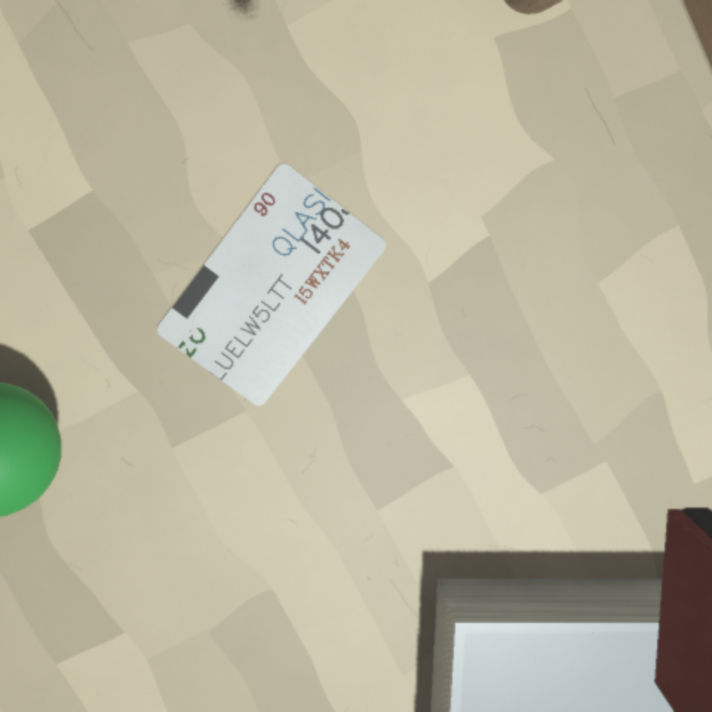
Operator: how much do i slide the jaws over and up or down so they're lined up on the spot at pixel x=67, y=111
Measure in metres. A rough figure will do.
Robot: 0.09 m to the left, 0.07 m up.
Operator: How far must I push the gripper forward so the fingertips line up with the spot at pixel x=67, y=111, in metres? A rough figure will do.
Robot: 0.26 m.
Operator: What two moves in the plane normal to the approach direction would put the TCP in line with the spot at pixel x=368, y=63, in metres? A rough figure will do.
Robot: 0.03 m to the right, 0.09 m up.
Operator: Is the fingertip distance to the card shorter than 0.45 m? True or false?
Robot: True.
